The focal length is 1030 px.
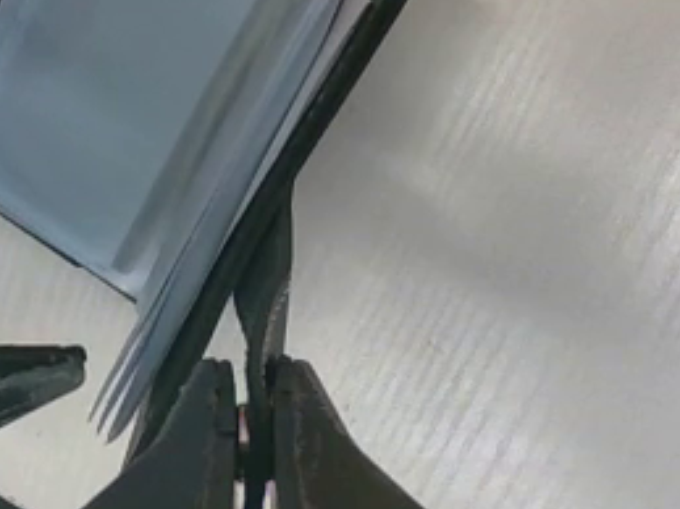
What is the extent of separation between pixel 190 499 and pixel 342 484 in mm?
14

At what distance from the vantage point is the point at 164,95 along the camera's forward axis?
0.242 meters

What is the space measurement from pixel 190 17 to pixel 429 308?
0.300 ft

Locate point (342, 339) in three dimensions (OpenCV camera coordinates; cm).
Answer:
(0.0, 2.1, 26.1)

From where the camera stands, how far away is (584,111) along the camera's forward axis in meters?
0.244

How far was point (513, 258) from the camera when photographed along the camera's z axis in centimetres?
25.1

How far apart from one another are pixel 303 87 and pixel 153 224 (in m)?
0.074

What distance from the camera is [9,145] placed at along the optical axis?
249 millimetres

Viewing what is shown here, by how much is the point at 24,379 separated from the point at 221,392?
0.219ft

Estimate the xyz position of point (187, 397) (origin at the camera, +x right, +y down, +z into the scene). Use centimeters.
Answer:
(-1.9, 1.7, 12.4)

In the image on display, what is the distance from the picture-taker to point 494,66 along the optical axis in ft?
0.805

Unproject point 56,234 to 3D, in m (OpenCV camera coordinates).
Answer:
(-0.071, -0.005, 0.250)

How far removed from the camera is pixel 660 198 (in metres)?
0.244

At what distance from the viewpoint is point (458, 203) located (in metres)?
0.251

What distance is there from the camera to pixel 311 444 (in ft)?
0.348

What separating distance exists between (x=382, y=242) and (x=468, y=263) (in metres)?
0.022

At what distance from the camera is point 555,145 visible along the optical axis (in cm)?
24.6

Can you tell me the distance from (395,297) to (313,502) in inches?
6.59
